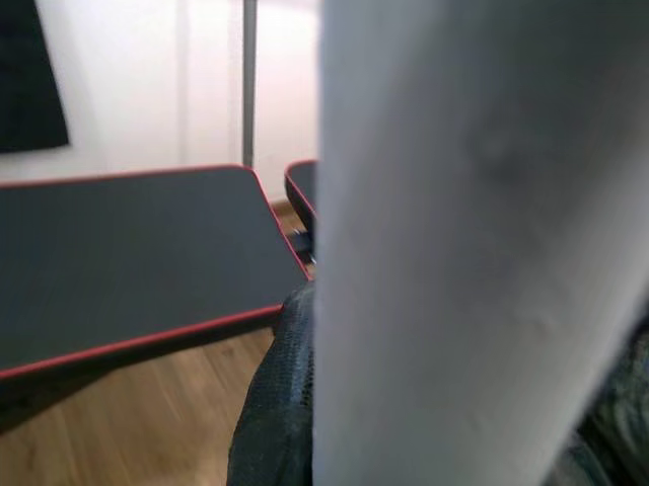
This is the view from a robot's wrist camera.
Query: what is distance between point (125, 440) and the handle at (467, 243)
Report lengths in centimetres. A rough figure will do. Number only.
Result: 94
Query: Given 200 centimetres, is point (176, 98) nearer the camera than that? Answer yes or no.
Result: yes
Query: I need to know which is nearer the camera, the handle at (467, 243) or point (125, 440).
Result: handle at (467, 243)
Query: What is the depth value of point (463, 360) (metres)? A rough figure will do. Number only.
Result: 0.05
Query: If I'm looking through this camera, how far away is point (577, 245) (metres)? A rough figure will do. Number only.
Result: 0.04
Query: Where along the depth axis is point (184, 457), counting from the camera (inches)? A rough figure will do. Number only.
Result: 31
